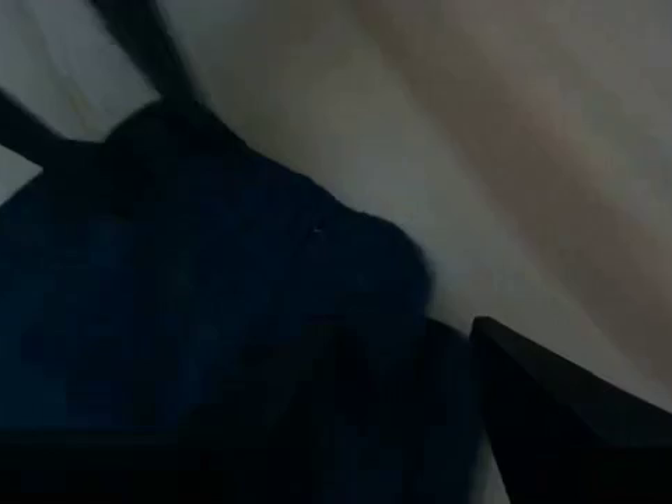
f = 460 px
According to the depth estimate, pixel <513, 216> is 150 mm from the camera.
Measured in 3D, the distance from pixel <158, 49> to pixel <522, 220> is 120 mm.
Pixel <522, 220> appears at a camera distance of 149 mm.
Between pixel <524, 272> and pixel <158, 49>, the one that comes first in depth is pixel <158, 49>.
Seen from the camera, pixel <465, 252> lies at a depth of 151 mm.
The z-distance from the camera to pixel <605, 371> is 136 mm.
